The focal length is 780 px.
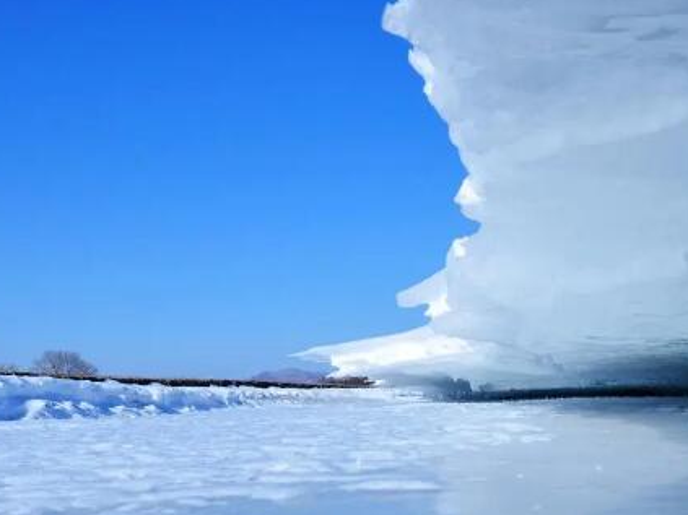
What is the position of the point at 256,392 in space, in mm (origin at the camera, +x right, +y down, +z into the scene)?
(-1753, 2756, 16055)

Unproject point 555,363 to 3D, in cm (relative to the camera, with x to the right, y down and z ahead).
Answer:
(210, 105, 749)

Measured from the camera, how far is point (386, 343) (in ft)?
33.8

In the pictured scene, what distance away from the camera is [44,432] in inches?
234

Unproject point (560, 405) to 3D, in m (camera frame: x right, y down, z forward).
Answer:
(2.38, 1.63, 8.25)

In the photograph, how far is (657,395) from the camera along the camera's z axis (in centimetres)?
1059

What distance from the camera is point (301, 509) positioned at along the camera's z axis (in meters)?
2.15

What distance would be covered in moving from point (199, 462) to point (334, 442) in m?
1.01

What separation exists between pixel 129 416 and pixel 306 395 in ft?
26.5

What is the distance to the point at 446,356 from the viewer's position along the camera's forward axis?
8544 millimetres

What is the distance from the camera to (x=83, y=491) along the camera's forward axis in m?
2.65

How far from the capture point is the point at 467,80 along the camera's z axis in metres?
3.95

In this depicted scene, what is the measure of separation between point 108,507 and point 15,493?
553mm

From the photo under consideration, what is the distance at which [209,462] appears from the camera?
342 cm

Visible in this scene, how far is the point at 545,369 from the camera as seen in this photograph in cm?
837

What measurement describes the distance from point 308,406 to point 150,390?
2.25 m
